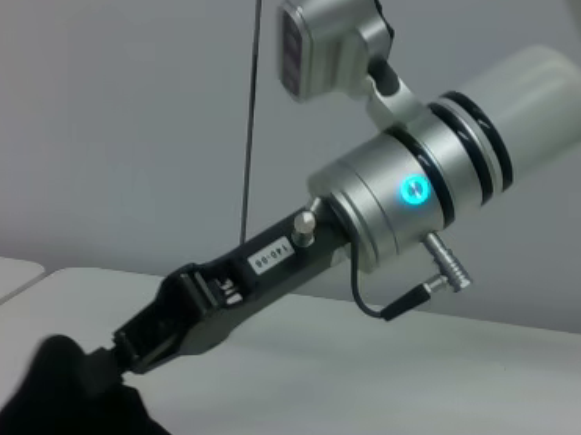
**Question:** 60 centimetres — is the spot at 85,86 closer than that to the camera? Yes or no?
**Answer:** no

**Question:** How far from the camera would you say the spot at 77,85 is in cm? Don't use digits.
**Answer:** eighty-three centimetres

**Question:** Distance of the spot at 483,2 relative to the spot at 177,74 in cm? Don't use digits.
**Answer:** twenty-six centimetres

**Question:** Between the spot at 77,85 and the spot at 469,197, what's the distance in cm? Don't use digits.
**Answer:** forty-six centimetres

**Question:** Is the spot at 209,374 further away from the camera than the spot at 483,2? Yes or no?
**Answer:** no

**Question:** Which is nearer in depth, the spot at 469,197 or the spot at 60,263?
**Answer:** the spot at 469,197

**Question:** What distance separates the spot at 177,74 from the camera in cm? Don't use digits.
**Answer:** eighty-two centimetres

